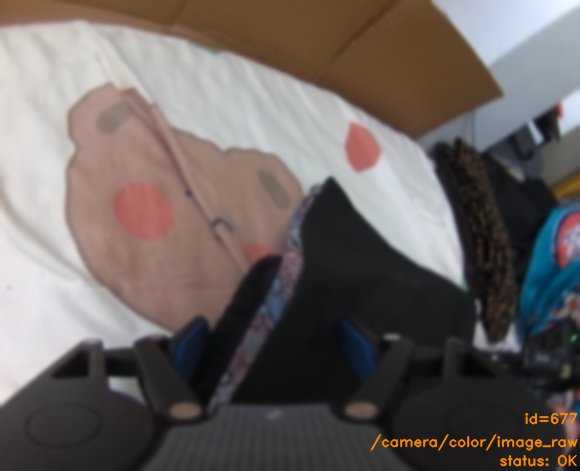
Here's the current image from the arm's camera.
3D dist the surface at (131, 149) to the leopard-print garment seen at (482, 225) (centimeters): 46.7
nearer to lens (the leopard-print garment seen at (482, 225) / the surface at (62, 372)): surface at (62, 372)
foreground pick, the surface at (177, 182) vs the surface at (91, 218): surface at (91, 218)
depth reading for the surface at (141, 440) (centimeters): 4.3
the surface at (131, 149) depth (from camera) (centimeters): 17.8
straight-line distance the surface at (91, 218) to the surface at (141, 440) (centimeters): 14.1
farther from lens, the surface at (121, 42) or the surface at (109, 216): surface at (121, 42)
